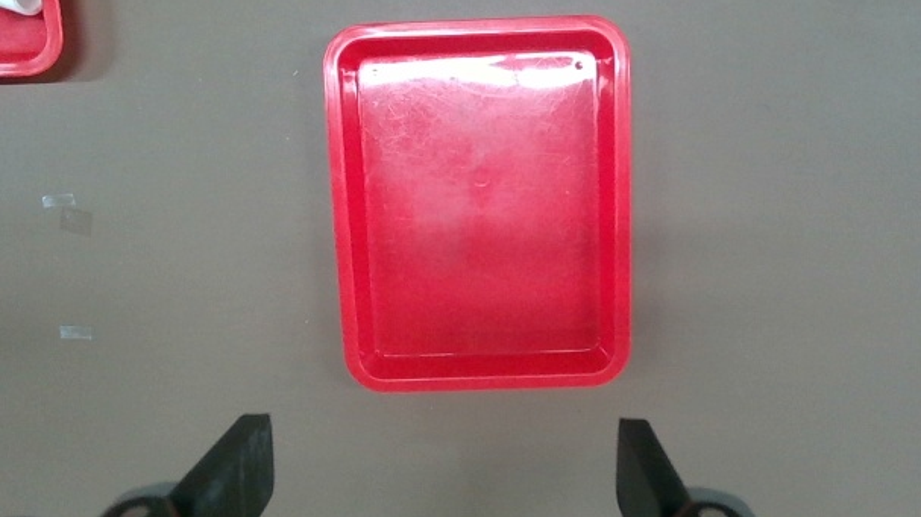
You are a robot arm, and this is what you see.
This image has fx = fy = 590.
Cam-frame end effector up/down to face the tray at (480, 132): up
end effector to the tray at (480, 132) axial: 38.9cm
